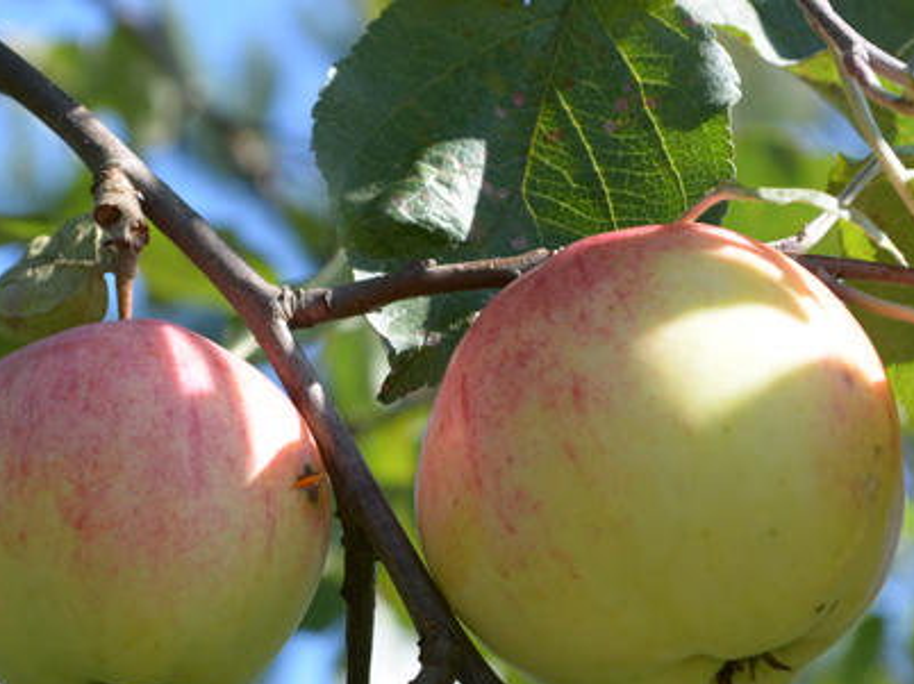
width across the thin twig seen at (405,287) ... 4 mm
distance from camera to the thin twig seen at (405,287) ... 378 mm
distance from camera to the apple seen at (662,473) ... 333 mm
